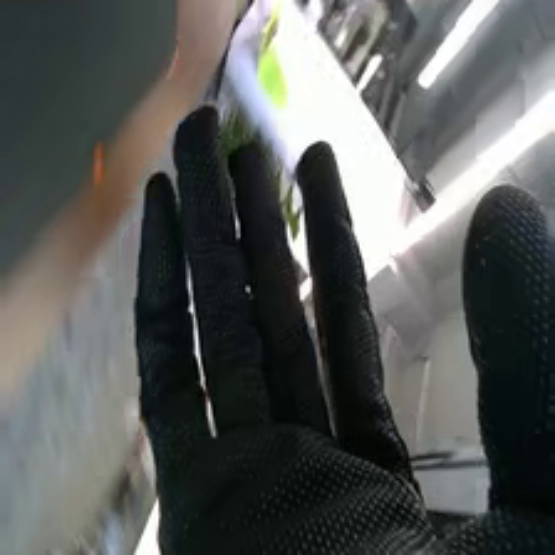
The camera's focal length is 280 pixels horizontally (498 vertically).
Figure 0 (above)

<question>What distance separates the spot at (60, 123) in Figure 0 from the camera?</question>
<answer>about 285mm</answer>
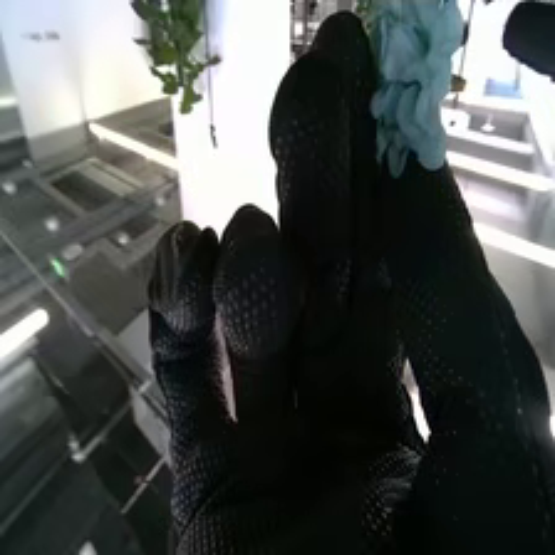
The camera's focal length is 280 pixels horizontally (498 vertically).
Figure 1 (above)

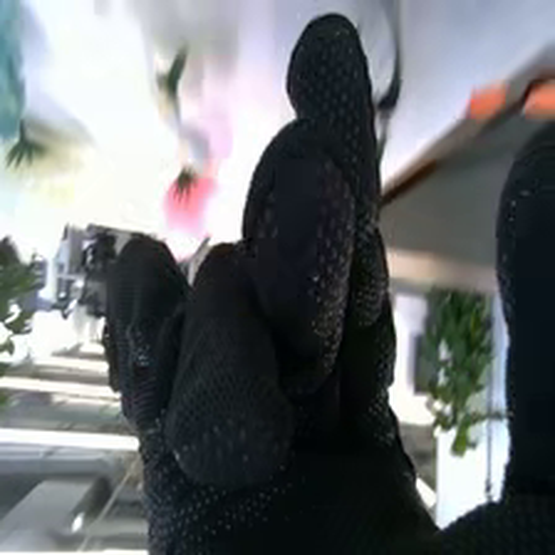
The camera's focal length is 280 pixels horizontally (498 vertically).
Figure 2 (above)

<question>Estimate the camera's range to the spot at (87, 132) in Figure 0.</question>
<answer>about 326mm</answer>
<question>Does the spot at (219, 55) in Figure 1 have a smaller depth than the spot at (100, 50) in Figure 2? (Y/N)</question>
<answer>N</answer>
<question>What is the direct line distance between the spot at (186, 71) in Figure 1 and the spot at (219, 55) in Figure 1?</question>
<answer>about 323mm</answer>
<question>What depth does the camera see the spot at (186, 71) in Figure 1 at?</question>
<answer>about 2605mm</answer>
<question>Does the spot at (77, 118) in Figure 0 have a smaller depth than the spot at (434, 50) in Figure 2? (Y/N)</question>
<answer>N</answer>
